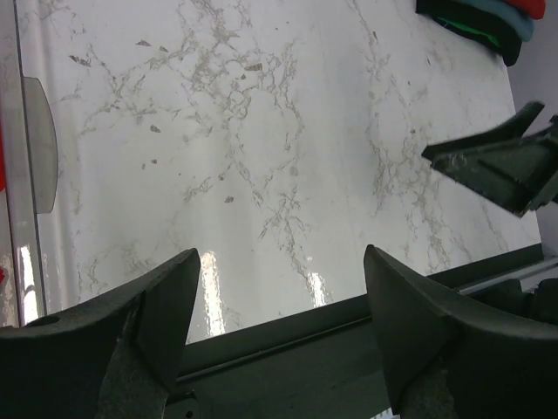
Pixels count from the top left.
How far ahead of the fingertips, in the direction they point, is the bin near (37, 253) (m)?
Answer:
0.072
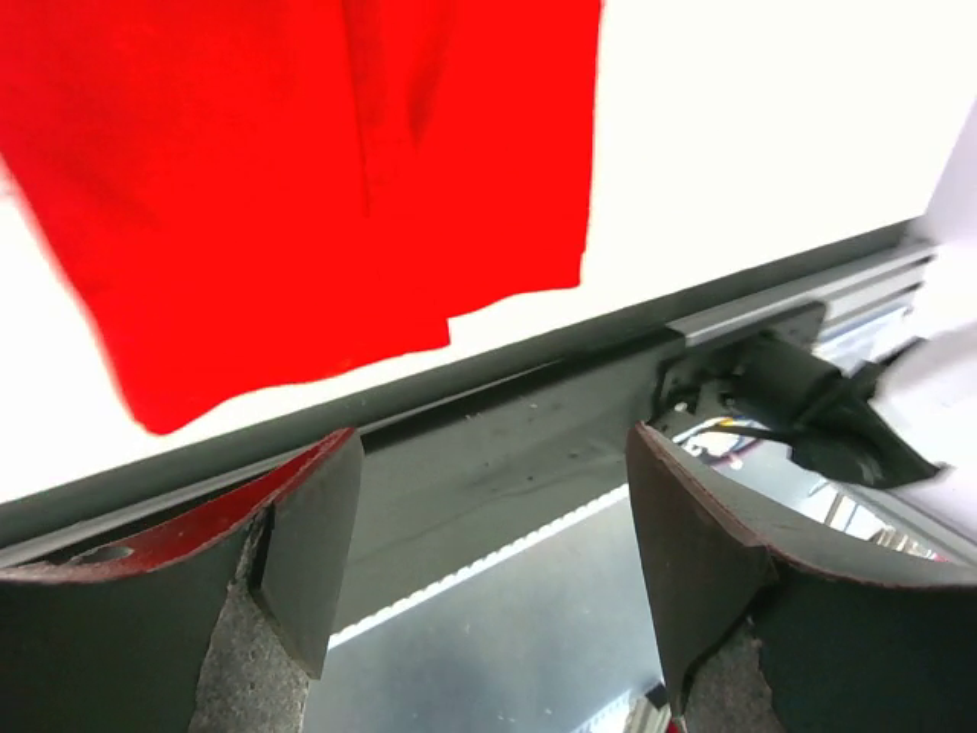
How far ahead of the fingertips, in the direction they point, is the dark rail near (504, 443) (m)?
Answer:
0.107
